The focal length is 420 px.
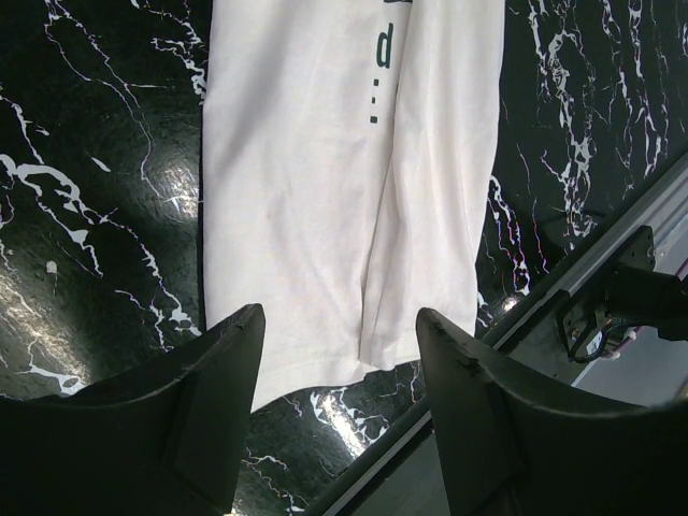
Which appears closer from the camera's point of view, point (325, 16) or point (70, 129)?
point (70, 129)

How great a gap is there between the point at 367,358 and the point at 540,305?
0.253 metres

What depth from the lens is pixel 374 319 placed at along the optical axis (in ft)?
1.032

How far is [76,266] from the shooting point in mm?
222

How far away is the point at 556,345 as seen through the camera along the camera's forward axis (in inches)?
18.86

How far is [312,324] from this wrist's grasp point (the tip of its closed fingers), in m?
0.150

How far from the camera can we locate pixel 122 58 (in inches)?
8.49

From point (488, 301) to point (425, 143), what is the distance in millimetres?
174

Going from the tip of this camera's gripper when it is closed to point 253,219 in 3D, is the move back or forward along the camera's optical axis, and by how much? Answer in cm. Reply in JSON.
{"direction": "forward", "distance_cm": 11.0}

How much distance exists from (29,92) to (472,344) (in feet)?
0.755

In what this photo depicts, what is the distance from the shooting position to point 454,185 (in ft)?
1.105

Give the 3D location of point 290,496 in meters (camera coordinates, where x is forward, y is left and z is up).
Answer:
(0.325, 0.043, -0.183)

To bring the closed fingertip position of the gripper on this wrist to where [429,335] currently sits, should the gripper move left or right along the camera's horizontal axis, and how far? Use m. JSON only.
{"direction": "right", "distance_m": 0.029}

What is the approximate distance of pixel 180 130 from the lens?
0.776 feet

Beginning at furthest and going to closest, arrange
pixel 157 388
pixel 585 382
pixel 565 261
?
pixel 585 382 → pixel 565 261 → pixel 157 388

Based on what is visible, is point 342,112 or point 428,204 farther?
point 428,204

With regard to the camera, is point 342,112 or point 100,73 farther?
point 342,112

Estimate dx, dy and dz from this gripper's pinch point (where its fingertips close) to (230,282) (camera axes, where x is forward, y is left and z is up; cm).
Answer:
(10.8, 6.9, 0.7)

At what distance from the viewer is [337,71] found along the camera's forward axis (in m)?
0.273

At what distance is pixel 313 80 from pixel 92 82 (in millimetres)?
123

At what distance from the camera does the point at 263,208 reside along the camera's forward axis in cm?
26.3

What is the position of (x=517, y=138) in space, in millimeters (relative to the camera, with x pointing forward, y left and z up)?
(384, -158, 114)

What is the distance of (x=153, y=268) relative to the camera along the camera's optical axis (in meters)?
0.242

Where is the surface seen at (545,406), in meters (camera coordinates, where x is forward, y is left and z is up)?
(0.063, -0.030, -0.022)

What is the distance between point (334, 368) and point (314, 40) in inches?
8.82

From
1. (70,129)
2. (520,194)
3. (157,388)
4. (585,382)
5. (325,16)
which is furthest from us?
(585,382)
